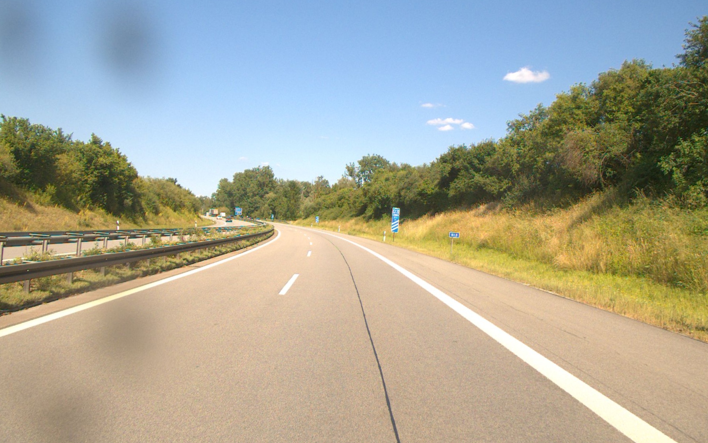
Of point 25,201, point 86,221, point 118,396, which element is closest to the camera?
point 118,396

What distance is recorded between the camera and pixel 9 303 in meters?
11.3

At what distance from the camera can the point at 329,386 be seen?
20.2 ft

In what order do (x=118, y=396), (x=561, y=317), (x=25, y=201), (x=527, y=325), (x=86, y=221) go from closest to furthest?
(x=118, y=396) → (x=527, y=325) → (x=561, y=317) → (x=25, y=201) → (x=86, y=221)

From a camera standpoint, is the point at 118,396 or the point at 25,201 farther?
the point at 25,201

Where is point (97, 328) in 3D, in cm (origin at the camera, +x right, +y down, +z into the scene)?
(-388, 154, 964)

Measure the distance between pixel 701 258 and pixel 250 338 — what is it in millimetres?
12556

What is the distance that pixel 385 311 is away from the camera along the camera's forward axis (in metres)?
11.5

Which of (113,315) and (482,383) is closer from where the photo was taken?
(482,383)

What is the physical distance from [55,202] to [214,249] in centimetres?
3201

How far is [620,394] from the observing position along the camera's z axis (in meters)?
5.80

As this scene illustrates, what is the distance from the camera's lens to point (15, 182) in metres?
53.1

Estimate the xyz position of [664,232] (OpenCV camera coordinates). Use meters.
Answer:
(9.39, 0.30, 19.11)

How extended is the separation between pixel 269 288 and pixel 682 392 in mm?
11314

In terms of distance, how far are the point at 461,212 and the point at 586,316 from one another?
43.8 m

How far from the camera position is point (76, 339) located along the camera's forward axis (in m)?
8.71

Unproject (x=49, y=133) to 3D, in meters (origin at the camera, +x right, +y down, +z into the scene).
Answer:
(-25.99, -7.15, 54.39)

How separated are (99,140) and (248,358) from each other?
66.4 m

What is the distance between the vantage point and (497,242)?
1441 inches

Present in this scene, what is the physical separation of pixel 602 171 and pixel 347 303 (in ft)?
83.1

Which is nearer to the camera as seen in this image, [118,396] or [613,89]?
[118,396]

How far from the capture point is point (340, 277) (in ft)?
62.9

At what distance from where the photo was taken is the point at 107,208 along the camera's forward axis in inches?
2842
